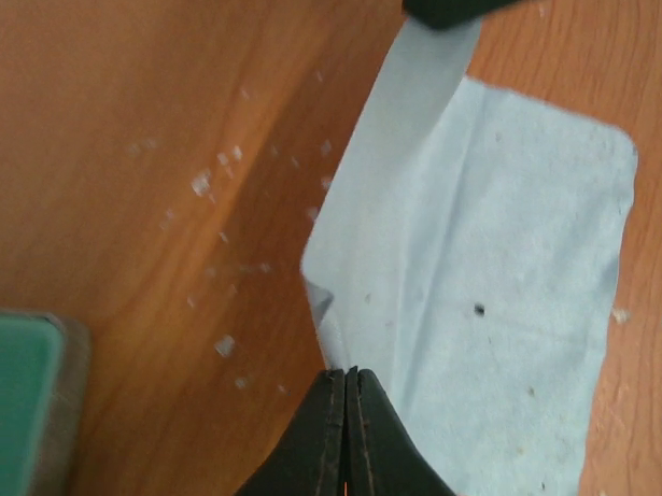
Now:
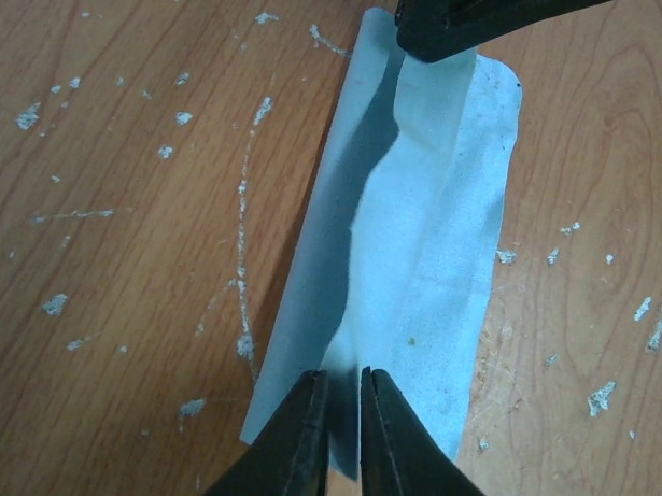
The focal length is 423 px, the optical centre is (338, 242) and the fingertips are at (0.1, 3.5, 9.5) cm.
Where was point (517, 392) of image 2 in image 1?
[634, 448]
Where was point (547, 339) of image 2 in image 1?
out of view
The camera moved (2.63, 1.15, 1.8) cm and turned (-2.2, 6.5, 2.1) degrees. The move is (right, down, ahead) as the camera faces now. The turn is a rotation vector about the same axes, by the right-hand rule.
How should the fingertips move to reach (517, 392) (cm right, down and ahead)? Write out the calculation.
Same point in image 1: (634, 448)
Lens distortion: small
Corrected for the turn = (634, 448) rotated by (2.2, -6.5, -2.1) degrees = (570, 406)
Disparity in x = 570 - 517 = 53 px
Pixels from centre = 570 - 338 = 232 px
Depth = (focal length * move right - pixels from centre * move ahead) / disparity = (423 * 2.63 - 232 * 1.8) / 53 = (1112.49 - 417.6) / 53 = 694.89 / 53 = 13.1 cm
Right of the camera = (x - centre x) * depth / focal length = (517 - 338) * 13.1 / 423 = 5.5 cm
Down from the camera = (y - centre y) * depth / focal length = (392 - 242) * 13.1 / 423 = 4.6 cm
From the fingertips = (right, down, depth) - fingertips = (5.5, 4.6, 13.1) - (0.1, 3.5, 9.5) = (5.4, 1.1, 3.6) cm
Between the fingers? no
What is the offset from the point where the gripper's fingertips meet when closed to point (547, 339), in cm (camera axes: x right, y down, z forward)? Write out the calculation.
Same point in image 1: out of view, so can't triangulate
Estimated depth ~ 13.2 cm
Right of the camera = (x - centre x) * depth / focal length = (547 - 338) * 13.2 / 423 = 6.5 cm
Down from the camera = (y - centre y) * depth / focal length = (339 - 242) * 13.2 / 423 = 3.0 cm
From the fingertips = (right, down, depth) - fingertips = (6.5, 3.0, 13.2) - (0.1, 3.5, 9.5) = (6.4, -0.5, 3.7) cm
Between the fingers? no
